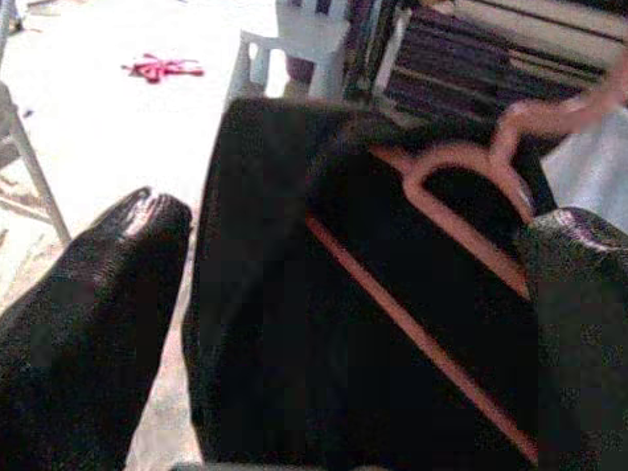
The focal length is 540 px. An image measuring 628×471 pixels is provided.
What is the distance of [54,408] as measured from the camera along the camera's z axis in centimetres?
6.1

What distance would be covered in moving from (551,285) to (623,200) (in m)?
0.259

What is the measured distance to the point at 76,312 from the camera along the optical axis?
0.211 ft

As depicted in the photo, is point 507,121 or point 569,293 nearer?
point 569,293

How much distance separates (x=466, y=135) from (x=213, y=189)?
16.9cm

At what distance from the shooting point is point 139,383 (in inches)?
3.07

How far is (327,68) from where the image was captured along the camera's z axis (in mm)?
1352

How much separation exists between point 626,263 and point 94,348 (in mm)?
71

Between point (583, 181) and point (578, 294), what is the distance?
0.879 feet

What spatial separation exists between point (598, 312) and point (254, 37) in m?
1.375

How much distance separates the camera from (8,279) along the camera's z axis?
38.46 inches

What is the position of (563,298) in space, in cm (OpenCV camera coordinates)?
(4.0, 1.0, 8.7)

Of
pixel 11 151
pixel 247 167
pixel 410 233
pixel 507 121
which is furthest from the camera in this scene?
pixel 11 151

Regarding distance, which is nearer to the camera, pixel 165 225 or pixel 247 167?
pixel 165 225

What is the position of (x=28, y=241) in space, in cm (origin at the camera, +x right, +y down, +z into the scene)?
(-56.2, 1.2, 104.5)

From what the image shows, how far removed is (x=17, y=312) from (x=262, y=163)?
213 mm

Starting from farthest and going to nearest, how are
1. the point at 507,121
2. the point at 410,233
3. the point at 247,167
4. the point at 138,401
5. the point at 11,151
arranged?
the point at 11,151 > the point at 247,167 > the point at 410,233 > the point at 507,121 > the point at 138,401

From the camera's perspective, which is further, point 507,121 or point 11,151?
point 11,151

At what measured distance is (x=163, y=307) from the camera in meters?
0.086

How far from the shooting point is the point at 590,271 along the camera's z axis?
3.13 inches

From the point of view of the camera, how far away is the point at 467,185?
0.666 ft

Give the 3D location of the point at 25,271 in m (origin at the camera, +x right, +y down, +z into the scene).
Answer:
(-0.539, 0.068, 0.995)

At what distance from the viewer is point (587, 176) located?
31.7 cm
